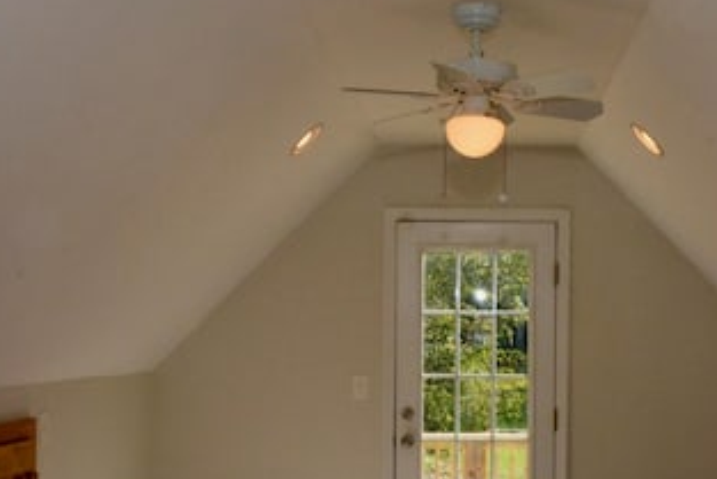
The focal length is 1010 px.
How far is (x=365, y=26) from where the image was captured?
329cm

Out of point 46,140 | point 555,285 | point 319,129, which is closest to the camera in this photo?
point 46,140

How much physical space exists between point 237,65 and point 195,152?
410mm

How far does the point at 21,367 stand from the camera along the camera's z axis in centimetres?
350

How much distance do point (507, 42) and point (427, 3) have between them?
0.44 meters

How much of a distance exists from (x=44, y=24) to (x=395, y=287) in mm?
3071

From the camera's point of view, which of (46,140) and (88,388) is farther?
(88,388)

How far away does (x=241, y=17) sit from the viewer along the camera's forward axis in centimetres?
285

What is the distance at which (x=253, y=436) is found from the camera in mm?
5073

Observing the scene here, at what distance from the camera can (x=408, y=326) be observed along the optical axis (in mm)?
5056

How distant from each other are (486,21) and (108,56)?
1123 mm

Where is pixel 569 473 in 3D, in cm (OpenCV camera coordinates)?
(105, 117, 489)

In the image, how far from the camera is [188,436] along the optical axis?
510 cm

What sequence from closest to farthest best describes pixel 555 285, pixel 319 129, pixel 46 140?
1. pixel 46 140
2. pixel 319 129
3. pixel 555 285

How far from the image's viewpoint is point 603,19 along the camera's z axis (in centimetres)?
309

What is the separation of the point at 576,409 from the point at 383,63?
2165 millimetres

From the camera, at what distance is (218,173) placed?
12.2ft

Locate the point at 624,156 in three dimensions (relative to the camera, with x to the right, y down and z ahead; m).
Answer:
(1.18, -0.36, 4.42)

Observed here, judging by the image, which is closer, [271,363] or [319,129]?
[319,129]

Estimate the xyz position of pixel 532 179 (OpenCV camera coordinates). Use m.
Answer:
(0.88, -0.30, 5.04)

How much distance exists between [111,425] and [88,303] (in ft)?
3.62

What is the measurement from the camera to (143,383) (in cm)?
495

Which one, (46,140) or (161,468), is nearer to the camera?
(46,140)
